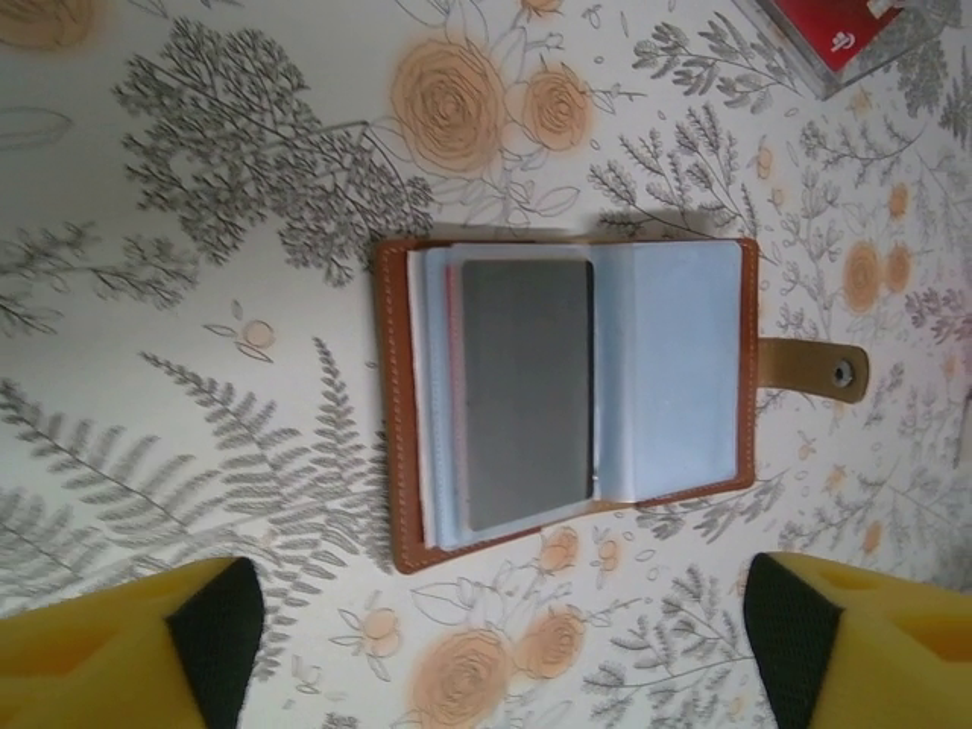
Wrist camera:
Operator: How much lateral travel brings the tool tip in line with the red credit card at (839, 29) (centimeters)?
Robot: Right by 15.0 centimeters.
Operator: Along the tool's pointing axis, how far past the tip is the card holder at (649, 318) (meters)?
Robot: 0.130 meters.
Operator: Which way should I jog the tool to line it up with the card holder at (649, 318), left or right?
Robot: Right.
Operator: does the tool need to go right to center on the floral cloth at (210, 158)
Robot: No.
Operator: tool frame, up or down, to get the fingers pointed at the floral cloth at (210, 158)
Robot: Up.
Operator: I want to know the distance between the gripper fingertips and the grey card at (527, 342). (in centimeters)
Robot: 10.9 centimeters.
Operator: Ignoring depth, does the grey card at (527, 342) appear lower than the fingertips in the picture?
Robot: No.
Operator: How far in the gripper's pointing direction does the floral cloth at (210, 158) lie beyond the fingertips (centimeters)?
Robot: 8.8 centimeters.
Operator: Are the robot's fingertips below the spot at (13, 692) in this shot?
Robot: No.
